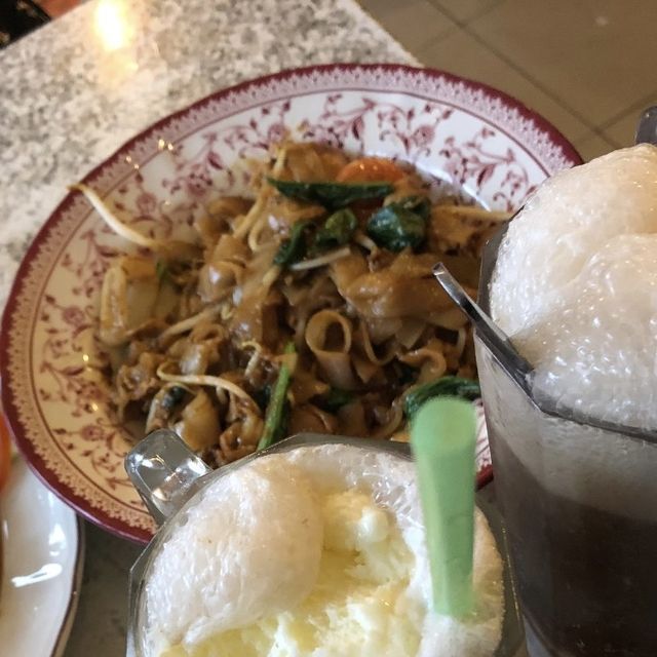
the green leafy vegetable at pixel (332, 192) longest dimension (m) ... 0.056
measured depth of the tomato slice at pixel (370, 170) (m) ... 0.619
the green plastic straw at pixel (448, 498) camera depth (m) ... 0.345
